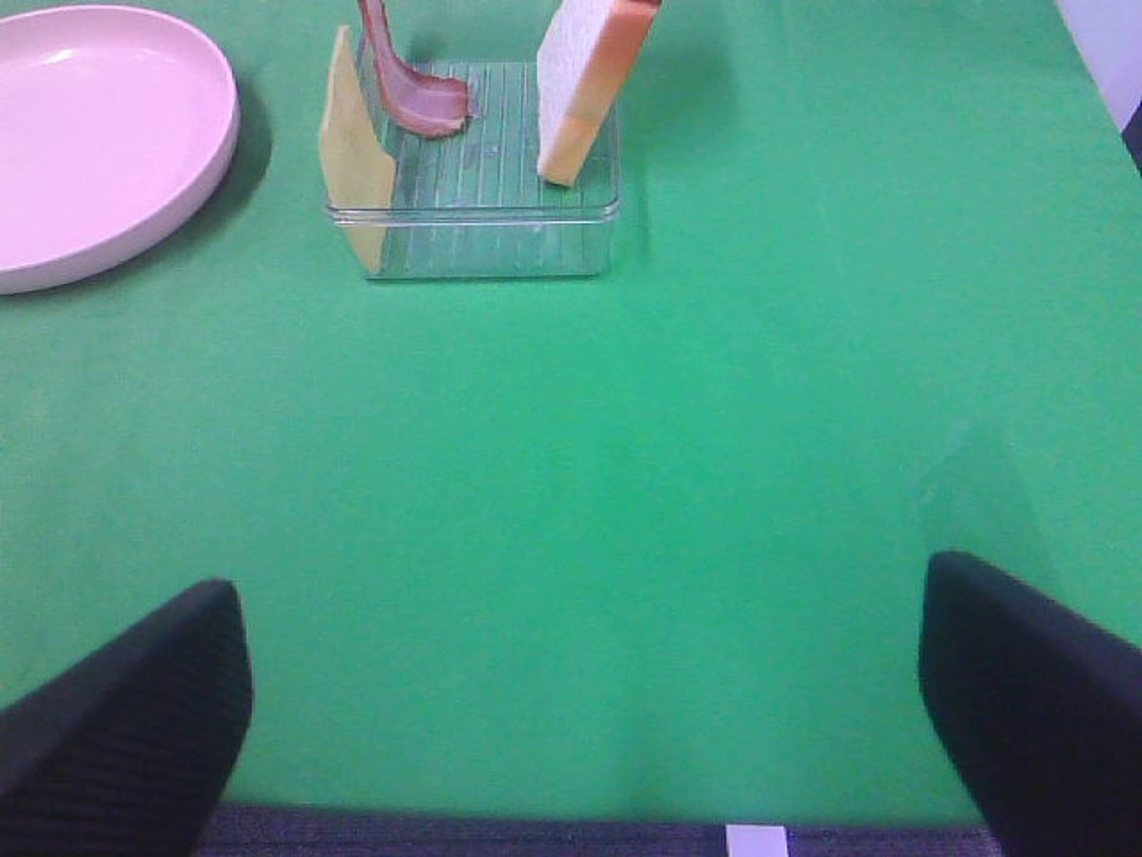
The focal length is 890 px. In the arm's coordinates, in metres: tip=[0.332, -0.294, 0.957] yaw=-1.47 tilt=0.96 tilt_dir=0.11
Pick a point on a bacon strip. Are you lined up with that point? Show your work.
Bacon strip: pixel (425, 106)
Where the gripper would land, going straight down: (566, 853)
Error right in the image ≈ -0.076 m
Error up in the image ≈ 0.375 m
Image right, in the arm's axes = (cos(yaw), sin(yaw)) = (cos(-1.47), sin(-1.47)) = (0.101, -0.995)
Image up, in the arm's axes = (-sin(yaw), cos(yaw)) = (0.995, 0.101)
Move = error right · image right + error up · image up = -0.076 · (0.101, -0.995) + 0.375 · (0.995, 0.101) = (0.365, 0.113) m
Target = tip + move = (0.332, -0.294) + (0.365, 0.113) = (0.697, -0.181) m
Length of the move = √(0.365² + 0.113²) = 0.382 m
Lined up (within 0.02 m)? 0.382 ≥ 0.02, so no
